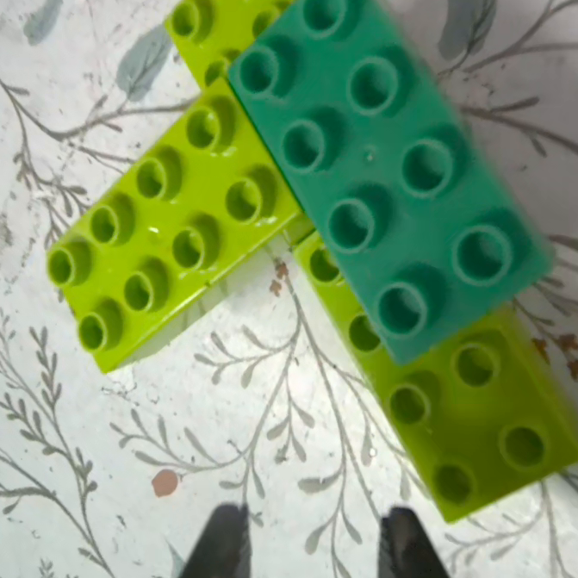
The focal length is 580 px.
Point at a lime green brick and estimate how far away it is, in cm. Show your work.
Location: (478, 409)
Edge pixels: (373, 389), (512, 310)
Span in pixels = sqrt((512 - 373)^2 + (389 - 310)^2) = 160 px
True span ≈ 3.2 cm
Distance = focal length * true span / span in pixels = 580 * 3.2 / 160 = 11.6 cm
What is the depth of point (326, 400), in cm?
15.3
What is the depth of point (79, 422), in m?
0.191
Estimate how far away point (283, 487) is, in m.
0.160
